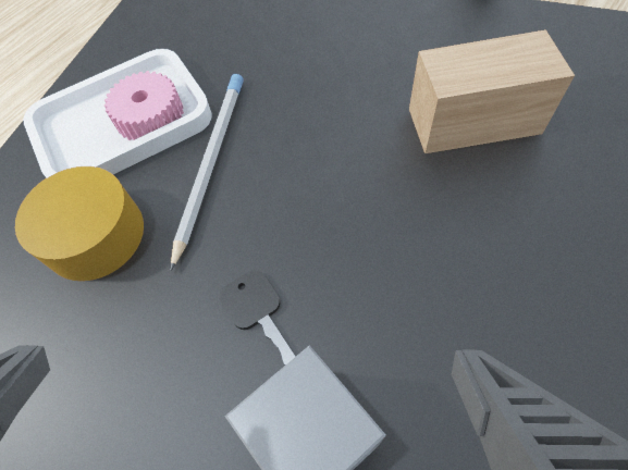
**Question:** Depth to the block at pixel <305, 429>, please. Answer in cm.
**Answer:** The block at pixel <305, 429> sits about 16.4 cm away.

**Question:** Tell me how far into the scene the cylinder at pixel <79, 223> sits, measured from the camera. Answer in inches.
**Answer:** Estimated at 9.3 in.

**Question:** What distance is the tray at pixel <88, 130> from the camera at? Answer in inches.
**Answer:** 11.9 in.

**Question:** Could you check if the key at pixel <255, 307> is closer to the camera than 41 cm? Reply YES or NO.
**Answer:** YES

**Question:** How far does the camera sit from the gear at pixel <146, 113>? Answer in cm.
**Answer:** The depth is 28.1 cm.

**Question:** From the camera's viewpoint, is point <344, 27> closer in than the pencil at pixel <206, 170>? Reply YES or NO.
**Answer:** NO

